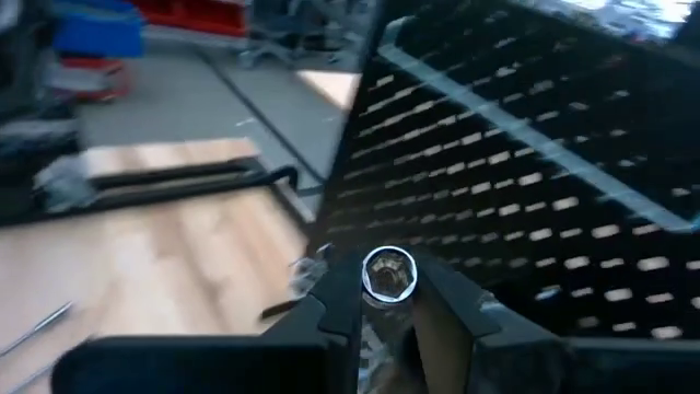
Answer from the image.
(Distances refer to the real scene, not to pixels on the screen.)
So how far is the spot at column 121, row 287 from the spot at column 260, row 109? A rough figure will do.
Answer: 2.45 meters
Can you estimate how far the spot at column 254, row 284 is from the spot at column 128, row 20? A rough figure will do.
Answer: 2.24 meters
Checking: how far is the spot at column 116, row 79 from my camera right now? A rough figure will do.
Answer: 2.23 meters
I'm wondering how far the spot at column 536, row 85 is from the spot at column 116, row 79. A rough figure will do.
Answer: 2.66 meters
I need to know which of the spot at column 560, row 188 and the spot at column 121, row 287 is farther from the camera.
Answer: The spot at column 121, row 287
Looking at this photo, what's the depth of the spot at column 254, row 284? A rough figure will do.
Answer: 0.51 meters
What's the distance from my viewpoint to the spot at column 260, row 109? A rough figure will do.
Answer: 2.73 meters
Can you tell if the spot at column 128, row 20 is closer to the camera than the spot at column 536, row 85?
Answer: No
